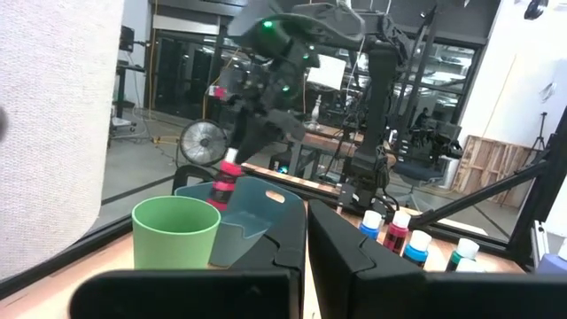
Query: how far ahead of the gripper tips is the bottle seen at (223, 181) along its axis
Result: 31.5 centimeters
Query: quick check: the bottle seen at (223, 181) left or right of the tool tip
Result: left
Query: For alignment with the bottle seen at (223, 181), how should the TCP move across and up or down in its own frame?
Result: left by 10.8 centimeters, then down by 12.6 centimeters
